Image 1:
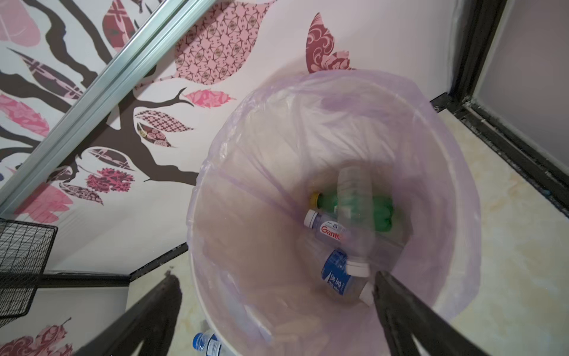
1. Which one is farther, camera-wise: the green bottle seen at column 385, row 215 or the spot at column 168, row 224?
spot at column 168, row 224
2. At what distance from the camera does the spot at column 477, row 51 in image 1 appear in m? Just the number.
0.355
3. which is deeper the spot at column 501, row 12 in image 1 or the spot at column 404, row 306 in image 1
spot at column 501, row 12 in image 1
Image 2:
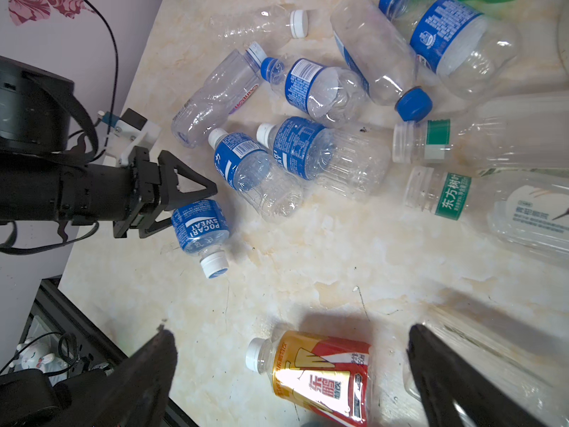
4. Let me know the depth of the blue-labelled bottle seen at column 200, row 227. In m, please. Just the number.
0.294
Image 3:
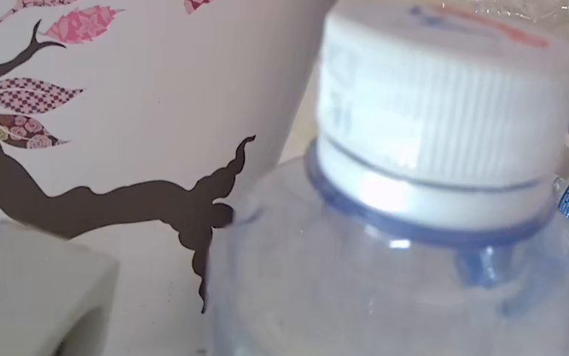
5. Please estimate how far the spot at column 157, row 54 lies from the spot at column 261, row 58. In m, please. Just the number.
0.143
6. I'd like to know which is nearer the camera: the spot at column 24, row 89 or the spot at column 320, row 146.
spot at column 320, row 146
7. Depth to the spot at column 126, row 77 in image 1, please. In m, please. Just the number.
0.249
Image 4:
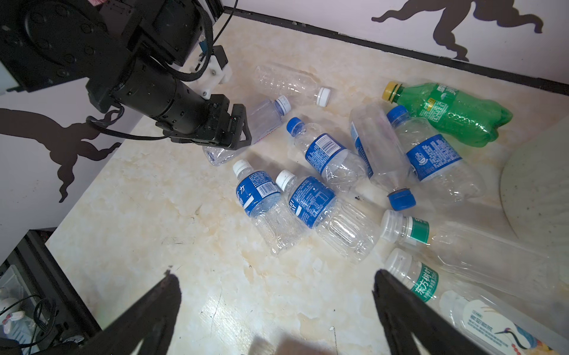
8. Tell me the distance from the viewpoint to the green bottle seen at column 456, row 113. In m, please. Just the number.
0.287
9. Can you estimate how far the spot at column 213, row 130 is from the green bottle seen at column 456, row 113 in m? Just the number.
0.348
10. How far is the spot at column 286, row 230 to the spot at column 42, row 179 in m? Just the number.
0.568
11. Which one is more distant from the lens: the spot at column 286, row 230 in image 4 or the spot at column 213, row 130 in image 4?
spot at column 286, row 230 in image 4
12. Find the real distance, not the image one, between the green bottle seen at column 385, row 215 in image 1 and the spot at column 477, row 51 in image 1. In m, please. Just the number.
0.321
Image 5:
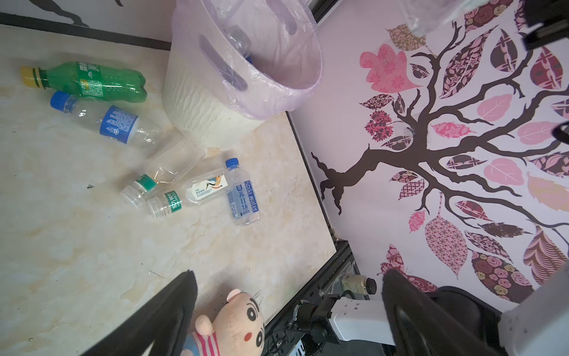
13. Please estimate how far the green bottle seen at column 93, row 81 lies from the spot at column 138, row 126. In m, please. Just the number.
0.095
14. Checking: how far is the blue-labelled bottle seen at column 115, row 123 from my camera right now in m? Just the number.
0.357
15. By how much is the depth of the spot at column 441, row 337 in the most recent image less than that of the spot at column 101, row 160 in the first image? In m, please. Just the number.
0.316
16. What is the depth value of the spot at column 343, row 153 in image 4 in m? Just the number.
0.302
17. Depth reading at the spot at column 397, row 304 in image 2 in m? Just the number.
0.253
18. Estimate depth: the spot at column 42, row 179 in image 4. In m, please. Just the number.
0.453
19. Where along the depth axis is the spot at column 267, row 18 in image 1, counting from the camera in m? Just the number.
0.279
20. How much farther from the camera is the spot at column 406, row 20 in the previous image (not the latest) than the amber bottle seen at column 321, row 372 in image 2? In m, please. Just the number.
0.169
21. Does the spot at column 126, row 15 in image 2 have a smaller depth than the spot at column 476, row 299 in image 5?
No
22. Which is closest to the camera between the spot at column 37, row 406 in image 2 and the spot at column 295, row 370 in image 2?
spot at column 295, row 370 in image 2
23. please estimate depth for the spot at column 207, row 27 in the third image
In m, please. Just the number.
0.714
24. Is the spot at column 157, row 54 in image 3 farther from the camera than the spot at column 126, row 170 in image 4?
Yes
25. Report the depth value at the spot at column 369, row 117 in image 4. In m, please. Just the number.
0.315
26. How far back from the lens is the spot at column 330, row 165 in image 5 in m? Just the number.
0.755
